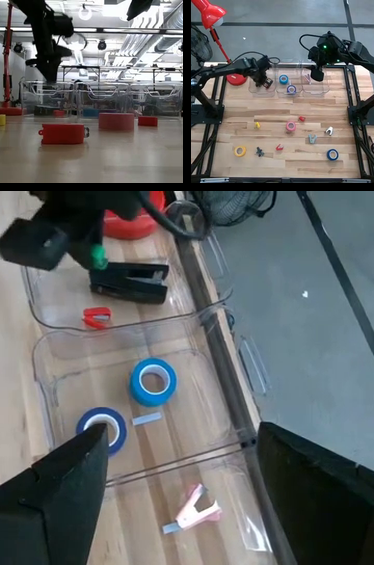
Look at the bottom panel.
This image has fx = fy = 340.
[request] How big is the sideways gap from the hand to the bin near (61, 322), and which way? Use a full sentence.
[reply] The sideways correction needed to align the end effector with the bin near (61, 322) is 5.8 inches left.
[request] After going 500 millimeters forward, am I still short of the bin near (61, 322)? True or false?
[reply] false
